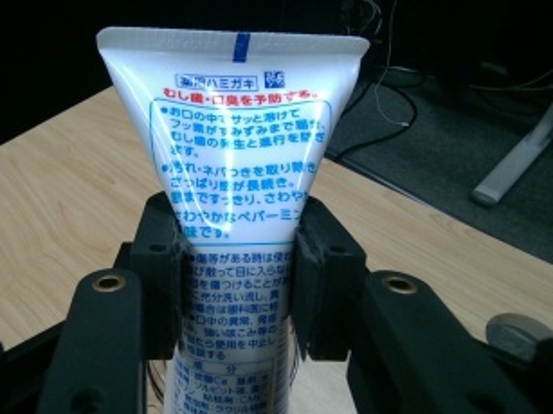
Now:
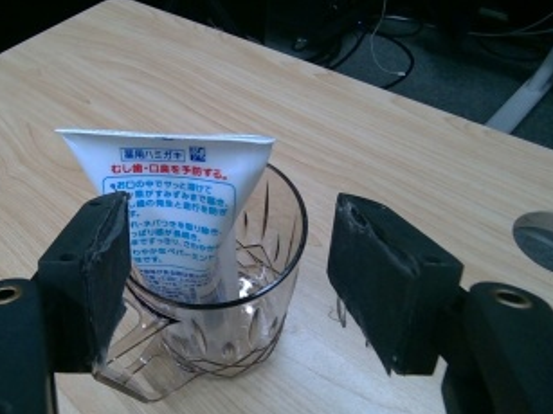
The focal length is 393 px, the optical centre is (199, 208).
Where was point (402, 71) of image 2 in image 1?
[406, 121]
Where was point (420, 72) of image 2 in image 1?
[423, 123]
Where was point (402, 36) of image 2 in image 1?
[406, 87]
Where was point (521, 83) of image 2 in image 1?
[521, 137]
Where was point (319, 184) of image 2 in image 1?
hidden
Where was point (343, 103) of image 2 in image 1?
[340, 195]
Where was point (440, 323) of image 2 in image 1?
on the gripper
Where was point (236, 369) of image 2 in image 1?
out of view
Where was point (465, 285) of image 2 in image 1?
hidden
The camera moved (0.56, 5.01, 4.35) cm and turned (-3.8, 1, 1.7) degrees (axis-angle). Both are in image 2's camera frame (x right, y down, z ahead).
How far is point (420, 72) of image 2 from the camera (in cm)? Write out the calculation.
In image 1: (423, 123)
Lens distortion: small
Corrected for the turn = (423, 123) rotated by (3.8, -1, -1.7) degrees = (415, 90)
Parallax in y = 90 - 72 = 18 px
Pixels from centre = 90 - 208 = -118 px
Depth = (focal length * move down - pixels from centre * move ahead) / parallax = (393 * 5.01 - (-118) * 4.35) / 18 = (1968.93 - (-513.3)) / 18 = 2482.23 / 18 = 137.9 cm
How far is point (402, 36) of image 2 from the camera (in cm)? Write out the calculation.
In image 1: (406, 87)
Lens distortion: small
Corrected for the turn = (406, 87) rotated by (3.8, -1, -1.7) degrees = (398, 53)
Parallax in y = 53 - 36 = 17 px
Pixels from centre = 53 - 208 = -155 px
Depth = (focal length * move down - pixels from centre * move ahead) / parallax = (393 * 5.01 - (-155) * 4.35) / 17 = (1968.93 - (-674.25)) / 17 = 2643.18 / 17 = 155.5 cm
